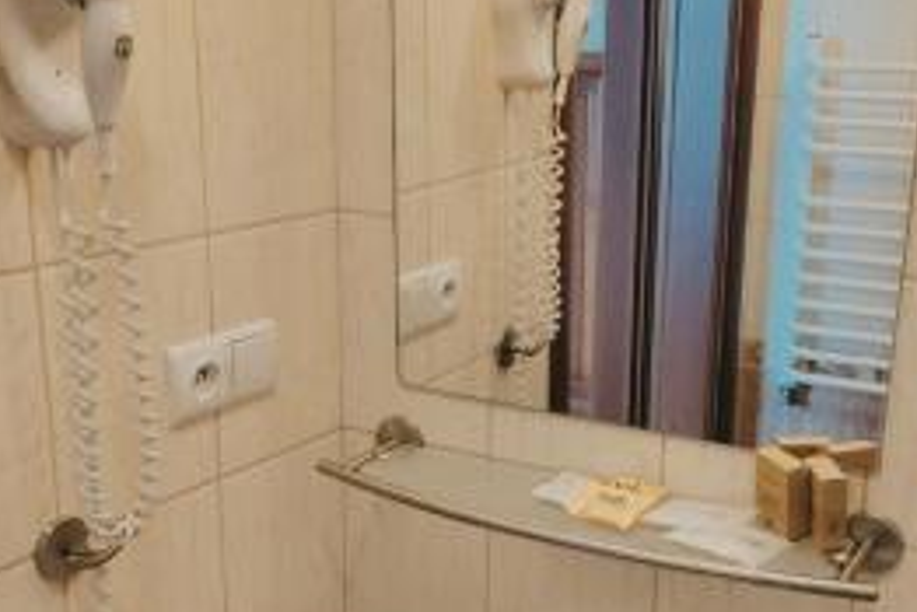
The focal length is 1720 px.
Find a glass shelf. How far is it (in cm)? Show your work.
Location: (554, 526)
Edges: (323, 463), (876, 596)
Apparent size = sqrt((876 - 323)^2 + (596 - 463)^2) = 569 px
Physical size: about 50.8 cm
Distance from the camera = focal length * physical size / apparent size = 1720 * 50.8 / 569 = 153.6 cm
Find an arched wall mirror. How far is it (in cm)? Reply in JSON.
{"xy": [659, 78], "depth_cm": 142.7}
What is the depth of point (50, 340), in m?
1.320
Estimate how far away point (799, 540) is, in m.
1.420
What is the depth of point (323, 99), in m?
1.574
